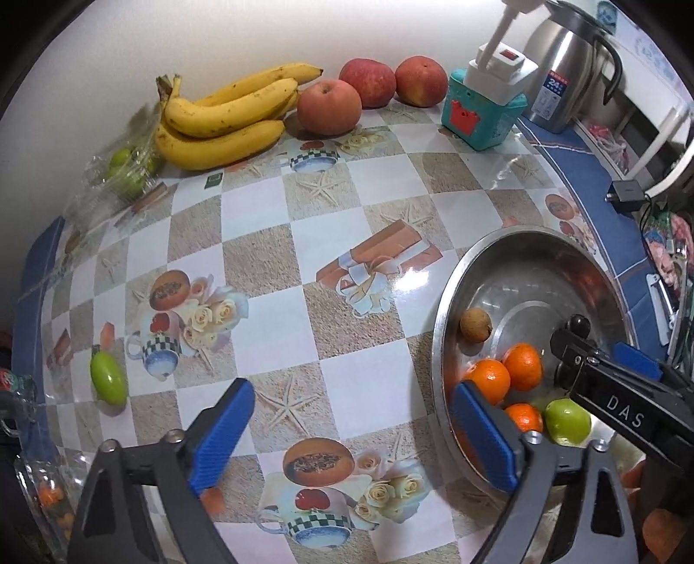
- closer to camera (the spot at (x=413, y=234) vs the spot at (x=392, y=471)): the spot at (x=392, y=471)
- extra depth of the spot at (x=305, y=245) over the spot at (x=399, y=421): 4 centimetres
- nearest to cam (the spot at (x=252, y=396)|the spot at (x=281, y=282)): the spot at (x=252, y=396)
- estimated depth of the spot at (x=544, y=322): 20 centimetres
